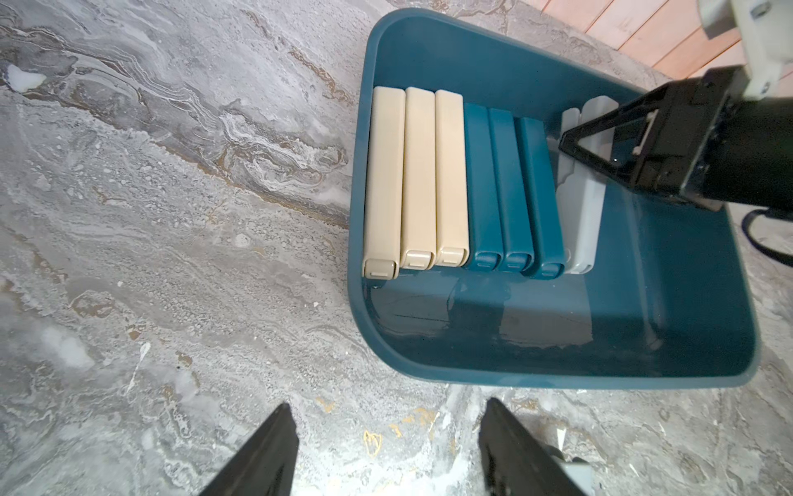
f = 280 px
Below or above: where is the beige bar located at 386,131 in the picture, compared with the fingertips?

above

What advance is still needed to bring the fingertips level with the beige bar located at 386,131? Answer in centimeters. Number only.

16

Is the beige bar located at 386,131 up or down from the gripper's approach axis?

up

